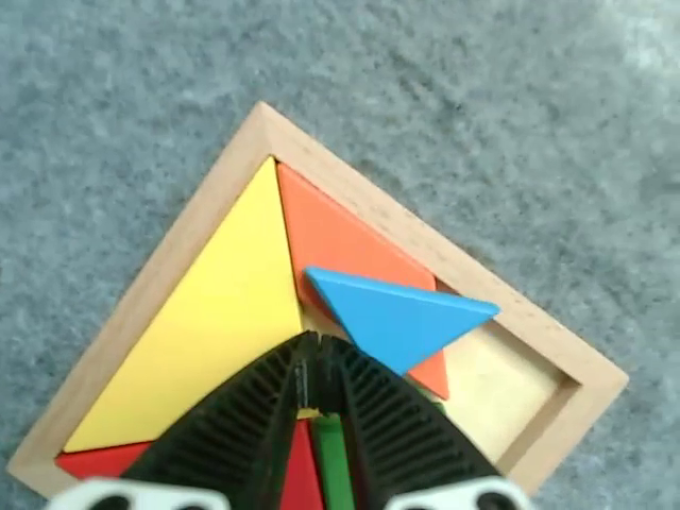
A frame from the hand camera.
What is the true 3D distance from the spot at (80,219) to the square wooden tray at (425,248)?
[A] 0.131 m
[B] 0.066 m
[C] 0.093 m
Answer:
C
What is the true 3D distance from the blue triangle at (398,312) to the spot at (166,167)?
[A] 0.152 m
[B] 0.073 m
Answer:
B
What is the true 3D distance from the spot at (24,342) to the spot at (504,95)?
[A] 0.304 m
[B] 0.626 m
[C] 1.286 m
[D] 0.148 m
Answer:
D
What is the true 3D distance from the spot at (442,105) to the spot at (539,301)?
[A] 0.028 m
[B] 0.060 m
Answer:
B
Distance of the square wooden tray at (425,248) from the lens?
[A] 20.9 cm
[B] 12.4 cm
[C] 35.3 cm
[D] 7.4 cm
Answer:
B
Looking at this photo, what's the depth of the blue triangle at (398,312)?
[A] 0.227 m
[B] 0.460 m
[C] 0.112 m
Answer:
C
